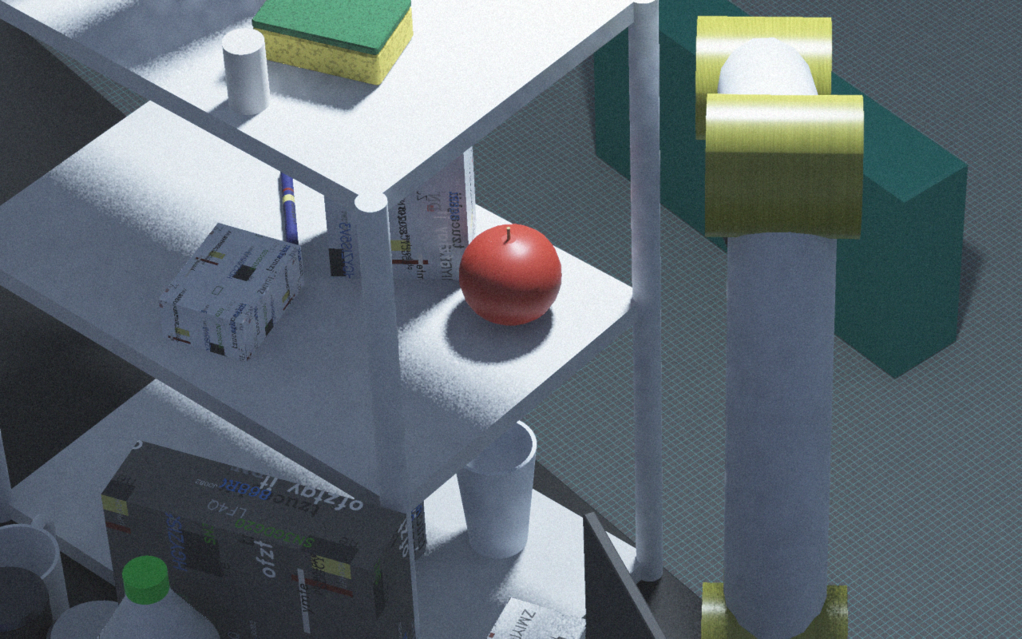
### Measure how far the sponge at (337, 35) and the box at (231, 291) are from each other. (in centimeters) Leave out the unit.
29

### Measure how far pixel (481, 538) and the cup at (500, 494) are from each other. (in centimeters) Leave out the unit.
6

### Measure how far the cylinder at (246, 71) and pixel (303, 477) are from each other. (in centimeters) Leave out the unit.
62

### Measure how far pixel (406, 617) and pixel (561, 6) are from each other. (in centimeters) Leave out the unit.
44

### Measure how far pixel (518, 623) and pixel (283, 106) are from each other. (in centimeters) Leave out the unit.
44

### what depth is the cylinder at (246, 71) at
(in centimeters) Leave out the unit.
229

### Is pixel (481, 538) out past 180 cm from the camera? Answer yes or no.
Yes

